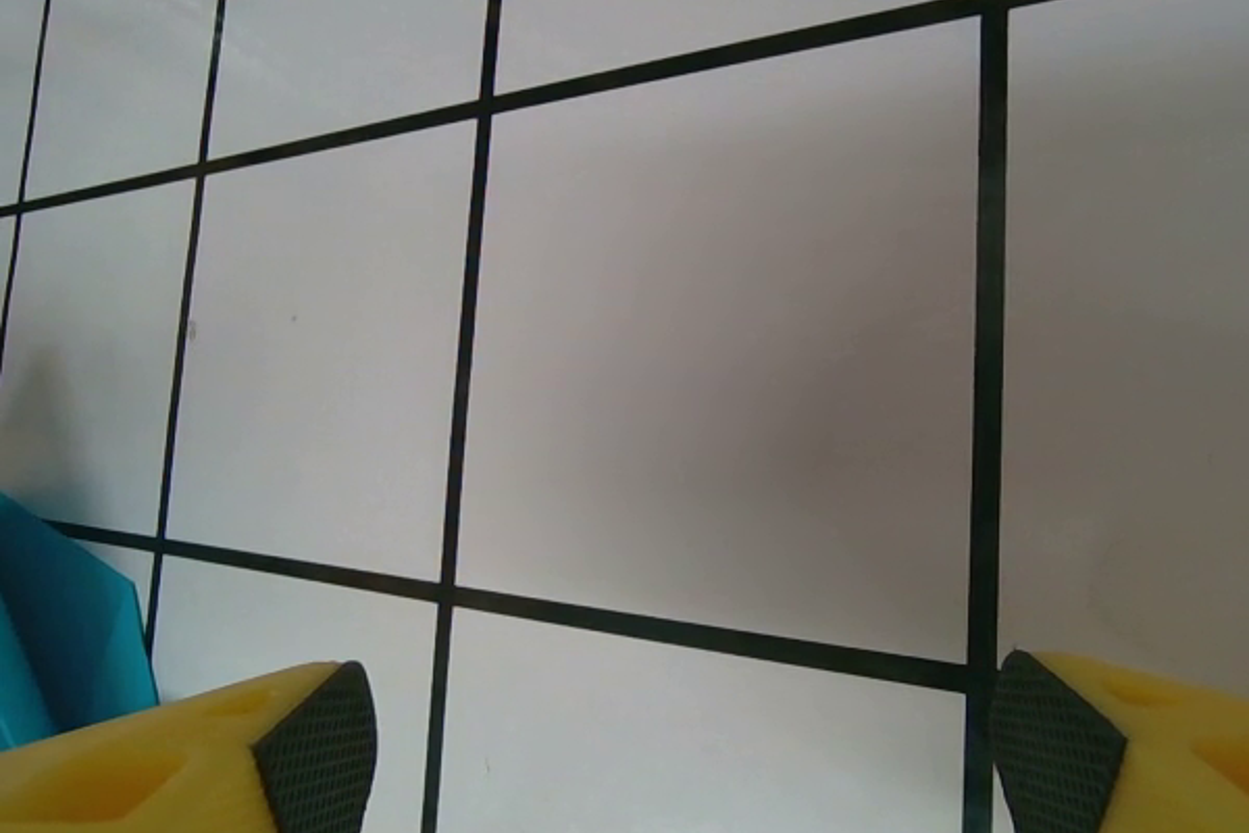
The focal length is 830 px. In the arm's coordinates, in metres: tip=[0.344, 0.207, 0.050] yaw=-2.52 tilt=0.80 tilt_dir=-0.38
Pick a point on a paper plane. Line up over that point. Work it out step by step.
Paper plane: at (63, 619)
Spot straight below the gripper: (805, 660)
Gap right in the image ≈ -0.216 m
Gap up in the image ≈ -0.001 m
Image right, in the arm's axes = (cos(yaw), sin(yaw)) = (cos(-2.52), sin(-2.52)) = (-0.813, -0.582)
Image up, in the arm's axes = (-sin(yaw), cos(yaw)) = (0.582, -0.813)
Move = gap right × image right + gap up × image up = -0.216 × (-0.813, -0.582) + (-0.001) × (0.582, -0.813) = (0.175, 0.127) m
New position = tip + move = (0.344, 0.207) + (0.175, 0.127) = (0.519, 0.334) m
Length of the move = √(0.175² + 0.127²) = 0.216 m
Lined up to begin with (within 0.02 m)? 0.216 ≥ 0.02, so no
